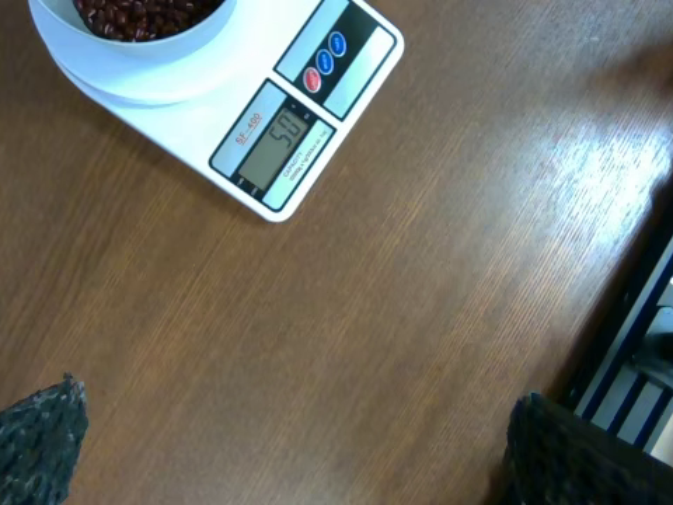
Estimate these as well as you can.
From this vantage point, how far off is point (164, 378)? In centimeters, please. roughly 29.7 centimeters
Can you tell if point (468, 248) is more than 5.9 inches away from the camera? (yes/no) yes
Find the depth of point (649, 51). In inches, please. roughly 13.4 inches
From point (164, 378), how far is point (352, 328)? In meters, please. roughly 0.131 meters
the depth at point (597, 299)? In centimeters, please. roughly 33.4 centimeters
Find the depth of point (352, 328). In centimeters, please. roughly 31.2 centimeters
